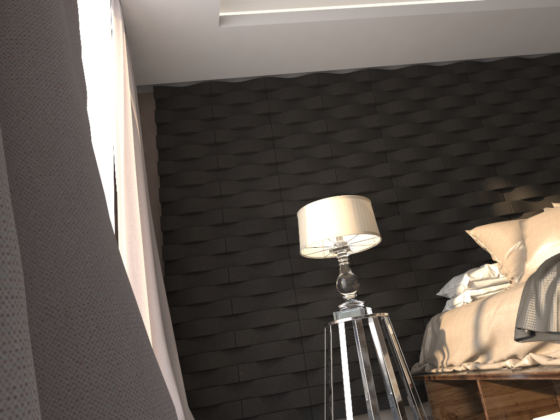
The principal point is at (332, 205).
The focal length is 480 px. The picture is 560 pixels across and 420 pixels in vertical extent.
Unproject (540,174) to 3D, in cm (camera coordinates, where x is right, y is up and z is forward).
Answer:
(153, 23, 356)

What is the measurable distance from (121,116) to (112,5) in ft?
2.12

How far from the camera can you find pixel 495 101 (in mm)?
3725

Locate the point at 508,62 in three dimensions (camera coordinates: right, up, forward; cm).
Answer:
(141, 115, 387)

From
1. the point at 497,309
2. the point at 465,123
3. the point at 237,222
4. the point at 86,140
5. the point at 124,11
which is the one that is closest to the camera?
the point at 86,140

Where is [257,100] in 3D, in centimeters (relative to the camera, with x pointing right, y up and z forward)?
(-55, 77, 353)

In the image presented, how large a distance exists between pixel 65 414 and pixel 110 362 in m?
0.04

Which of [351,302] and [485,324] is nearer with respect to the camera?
[485,324]

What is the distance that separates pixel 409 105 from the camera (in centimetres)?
363

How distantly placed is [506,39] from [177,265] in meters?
2.89

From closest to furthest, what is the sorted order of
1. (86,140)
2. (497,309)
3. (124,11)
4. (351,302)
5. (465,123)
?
(86,140) → (497,309) → (351,302) → (124,11) → (465,123)

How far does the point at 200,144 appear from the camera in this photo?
3.36 m

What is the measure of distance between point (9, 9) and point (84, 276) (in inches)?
9.6

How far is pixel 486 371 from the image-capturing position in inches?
77.9

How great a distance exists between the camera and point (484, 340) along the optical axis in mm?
2115

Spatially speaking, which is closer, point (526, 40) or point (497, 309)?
point (497, 309)

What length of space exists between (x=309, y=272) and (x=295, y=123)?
1106mm

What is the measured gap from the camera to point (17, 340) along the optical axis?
8.6 inches

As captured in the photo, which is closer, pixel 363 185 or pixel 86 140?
pixel 86 140

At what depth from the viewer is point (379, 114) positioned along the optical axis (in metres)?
3.57

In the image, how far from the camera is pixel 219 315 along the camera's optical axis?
2971mm

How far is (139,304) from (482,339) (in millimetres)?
1550

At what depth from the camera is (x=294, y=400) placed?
2853 mm
